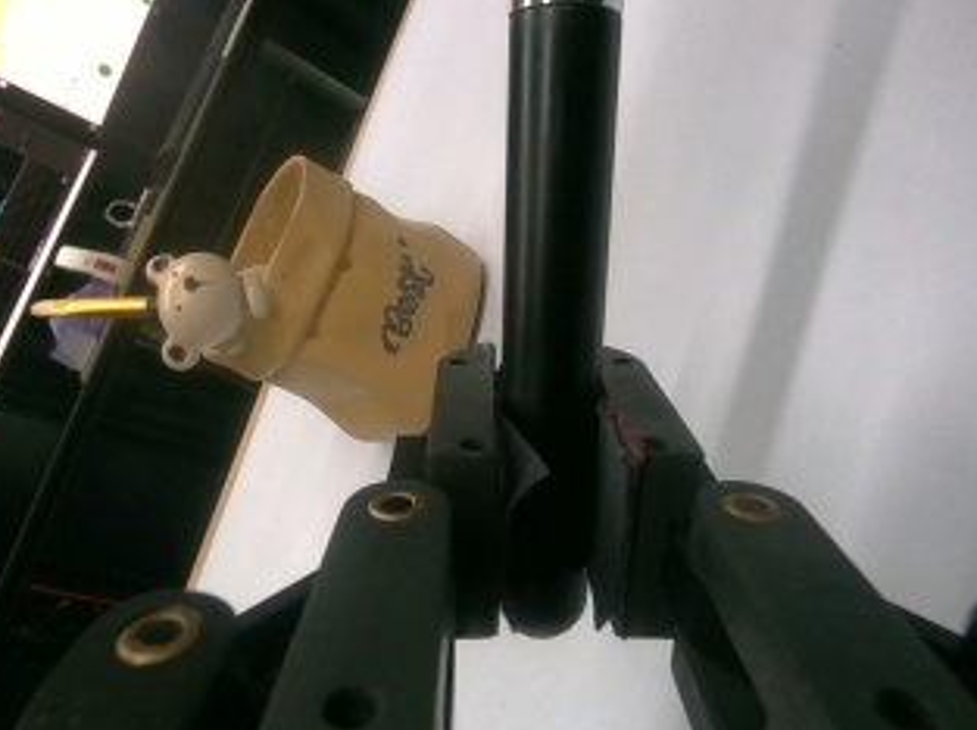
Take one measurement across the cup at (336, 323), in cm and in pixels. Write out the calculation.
Real span ≈ 6.8 cm
Opposite edges: (299, 393), (393, 217)
Span in pixels = √((393 - 299)² + (393 - 217)²) = 200 px
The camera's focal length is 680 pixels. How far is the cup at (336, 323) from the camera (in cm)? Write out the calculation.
Distance from the camera = focal length · real span / span in pixels = 680 · 6.8 / 200 = 23.1 cm
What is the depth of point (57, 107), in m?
1.506
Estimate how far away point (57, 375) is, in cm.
150.4
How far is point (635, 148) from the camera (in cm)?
20.9
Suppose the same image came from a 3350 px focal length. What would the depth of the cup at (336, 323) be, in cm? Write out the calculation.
Distance from the camera = focal length · real span / span in pixels = 3350 · 6.8 / 200 = 113.9 cm
